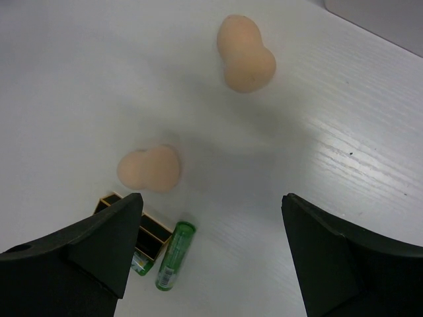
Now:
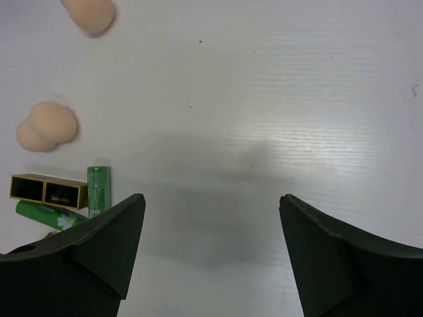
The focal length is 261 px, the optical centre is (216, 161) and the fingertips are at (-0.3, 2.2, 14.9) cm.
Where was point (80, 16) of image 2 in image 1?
[235, 80]
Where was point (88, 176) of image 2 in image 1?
[174, 234]
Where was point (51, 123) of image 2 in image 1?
[156, 169]
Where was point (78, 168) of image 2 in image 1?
[169, 216]
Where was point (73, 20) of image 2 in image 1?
[225, 78]
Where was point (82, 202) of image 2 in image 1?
[159, 255]
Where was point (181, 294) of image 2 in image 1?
out of view
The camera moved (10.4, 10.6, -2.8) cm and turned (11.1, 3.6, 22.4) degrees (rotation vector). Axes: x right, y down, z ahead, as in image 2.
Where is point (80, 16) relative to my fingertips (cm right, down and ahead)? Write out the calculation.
Match in image 1: (235, 80)
Lens distortion: small
Corrected for the turn = (235, 80) rotated by (-11.1, -3.6, -22.4) degrees = (197, 134)
Disparity in y = 134 - 16 = 118 px
Pixels from centre = 134 - 161 = -27 px
Depth = (focal length × move down - pixels from centre × move ahead) / disparity = (261 × 10.6 - (-27) × (-2.8)) / 118 = (2766.6 - 75.6) / 118 = 2691 / 118 = 22.8 cm
Right of the camera ≈ -12.1 cm
Down from the camera ≈ -12.9 cm
Offset = (right, down, depth) - fingertips = (-12.1, -12.9, 22.8) - (-0.3, 2.2, 14.9) = (-11.8, -15.1, 7.9) cm
Would the fingertips close on that exact spot? no
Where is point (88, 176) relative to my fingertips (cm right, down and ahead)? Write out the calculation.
Match in image 1: (174, 234)
Lens distortion: small
Corrected for the turn = (174, 234) rotated by (-11.1, -3.6, -22.4) degrees = (198, 307)
Disparity in y = 307 - 176 = 131 px
Pixels from centre = 307 - 161 = 146 px
Depth = (focal length × move down - pixels from centre × move ahead) / disparity = (261 × 10.6 - 146 × (-2.8)) / 131 = (2766.6 - (-408.8)) / 131 = 3175.4 / 131 = 24.2 cm
Right of the camera = (x - centre x) × depth / focal length = (88 - 216) × 24.2 / 261 = -11.9 cm
Down from the camera = (y - centre y) × depth / focal length = (176 - 161) × 24.2 / 261 = 1.4 cm
Offset = (right, down, depth) - fingertips = (-11.9, 1.4, 24.2) - (-0.3, 2.2, 14.9) = (-11.6, -0.8, 9.3) cm
Would the fingertips close on that exact spot? no
